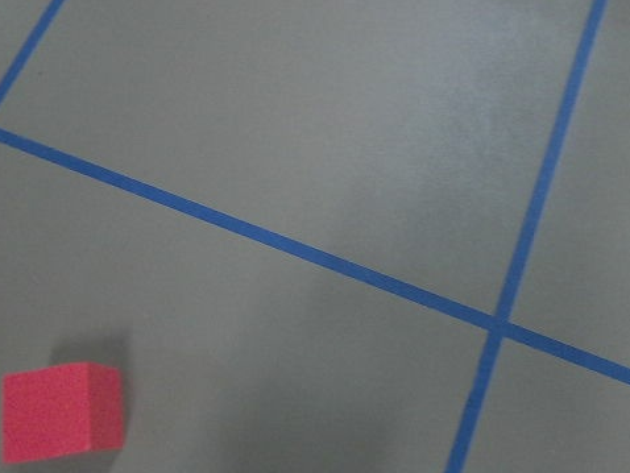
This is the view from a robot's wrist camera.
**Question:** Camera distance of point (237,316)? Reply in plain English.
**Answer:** Point (237,316) has a depth from the camera of 0.416 m.

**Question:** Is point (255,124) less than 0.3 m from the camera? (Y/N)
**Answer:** N

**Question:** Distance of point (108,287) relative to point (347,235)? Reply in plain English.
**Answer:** The distance of point (347,235) from point (108,287) is about 0.169 m.

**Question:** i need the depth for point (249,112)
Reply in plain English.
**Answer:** The photo places point (249,112) at a depth of 0.457 m.

